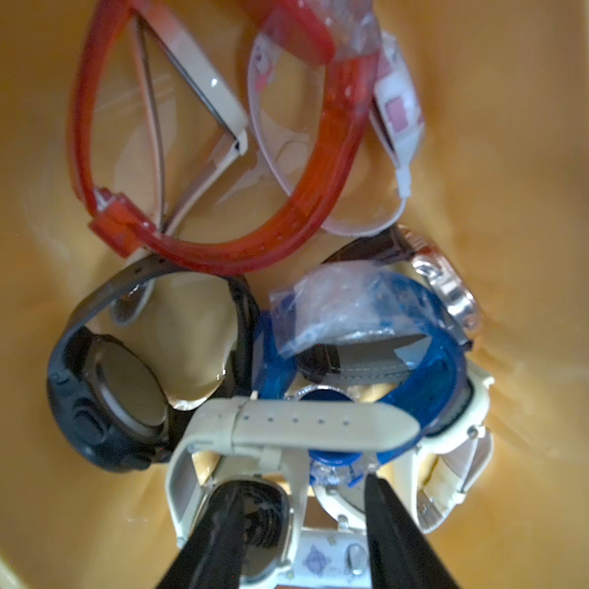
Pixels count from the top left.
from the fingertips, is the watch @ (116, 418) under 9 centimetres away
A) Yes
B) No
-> A
